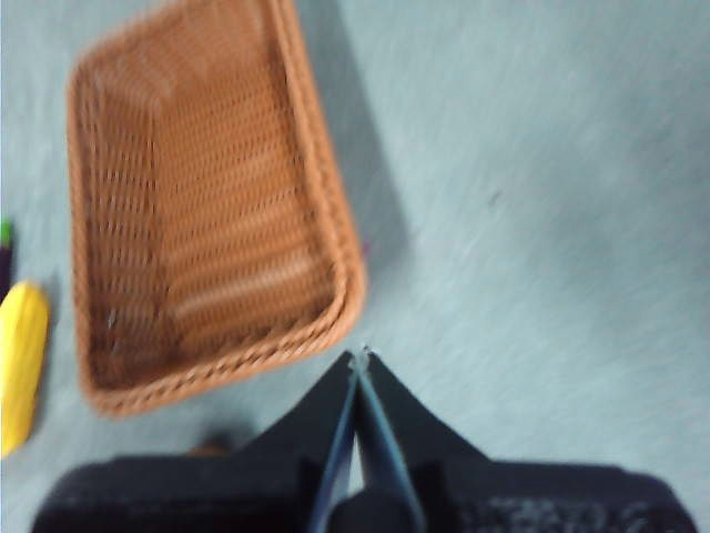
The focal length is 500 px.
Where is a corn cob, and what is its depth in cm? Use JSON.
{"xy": [20, 360], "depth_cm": 38.0}
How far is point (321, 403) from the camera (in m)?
0.097
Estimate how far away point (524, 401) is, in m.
0.274
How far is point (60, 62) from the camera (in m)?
0.512
